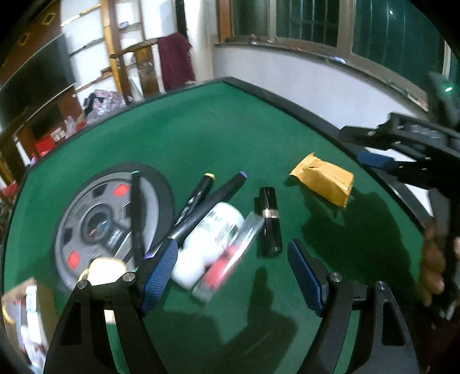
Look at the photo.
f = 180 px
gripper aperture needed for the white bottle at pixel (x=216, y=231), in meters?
0.032 m

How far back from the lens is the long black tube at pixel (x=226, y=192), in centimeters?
20.3 cm

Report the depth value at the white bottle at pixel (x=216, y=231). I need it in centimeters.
15.0 cm

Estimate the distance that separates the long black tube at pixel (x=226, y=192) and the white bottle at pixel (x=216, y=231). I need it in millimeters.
63 mm

